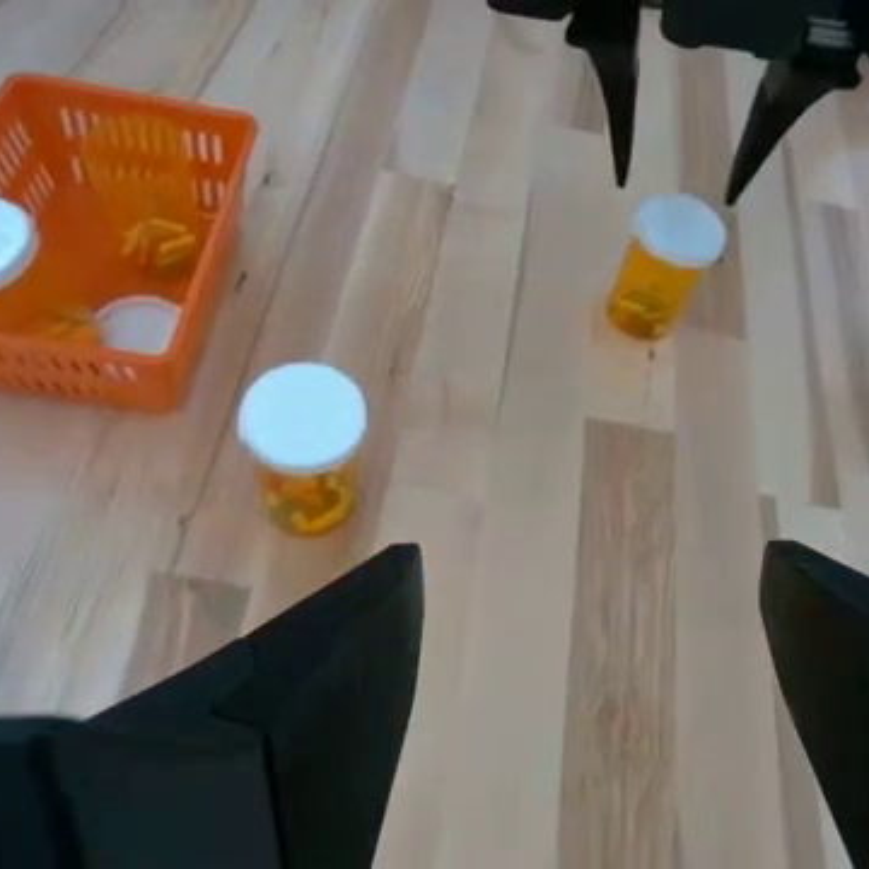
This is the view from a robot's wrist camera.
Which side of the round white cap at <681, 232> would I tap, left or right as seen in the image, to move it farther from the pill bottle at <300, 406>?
left
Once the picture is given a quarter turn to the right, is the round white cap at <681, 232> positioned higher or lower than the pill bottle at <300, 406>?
lower
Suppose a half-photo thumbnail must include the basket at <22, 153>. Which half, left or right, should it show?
left
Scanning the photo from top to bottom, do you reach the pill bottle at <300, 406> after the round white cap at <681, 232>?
yes
